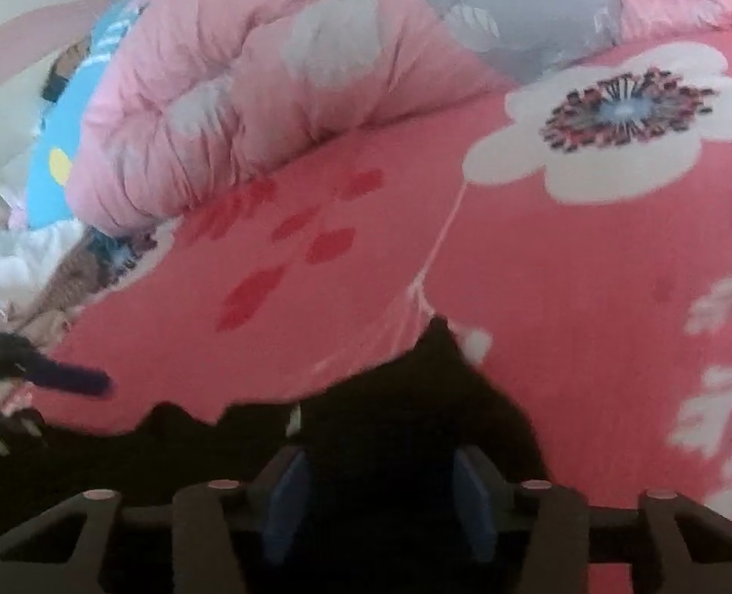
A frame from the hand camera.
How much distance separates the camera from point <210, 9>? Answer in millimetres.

Its depth is about 534 millimetres.

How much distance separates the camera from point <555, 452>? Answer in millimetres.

Its depth is about 185 millimetres.

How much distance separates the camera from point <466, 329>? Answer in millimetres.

Its depth is about 262 millimetres.

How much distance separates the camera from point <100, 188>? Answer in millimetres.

Its depth is about 607 millimetres.

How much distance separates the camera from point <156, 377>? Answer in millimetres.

Its depth is about 382 millimetres.

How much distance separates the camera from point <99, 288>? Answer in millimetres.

Its depth is about 657 millimetres.

